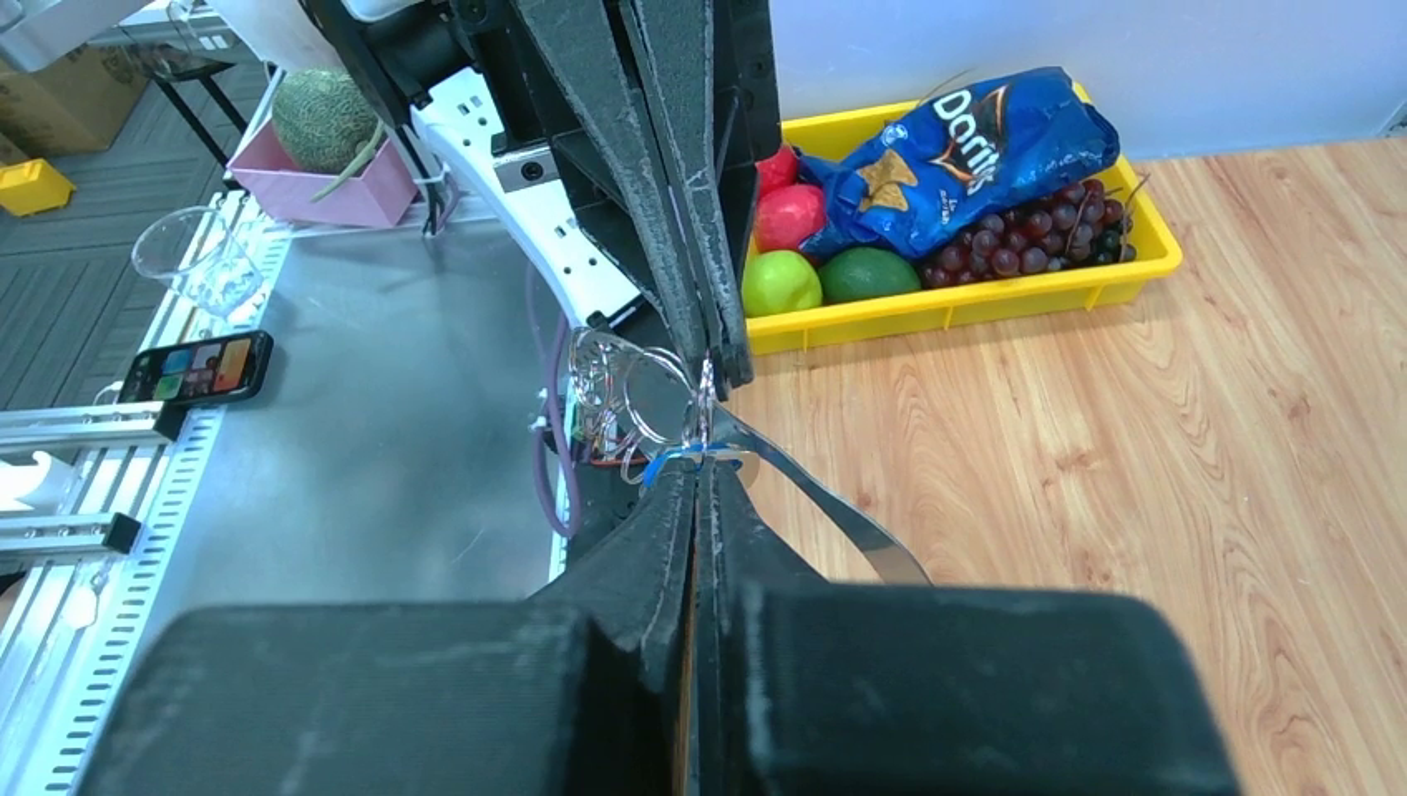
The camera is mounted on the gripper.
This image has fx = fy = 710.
<question>Imagine wiping the image blank with a sideways stroke beginning at the left border. Does the phone vanish ahead of the centre point?
A) yes
B) no</question>
<answer>A)</answer>
<question>To centre the phone in a zoomed-in view, which direction should the image itself be dragged, right or left?
A) right
B) left</question>
<answer>A)</answer>
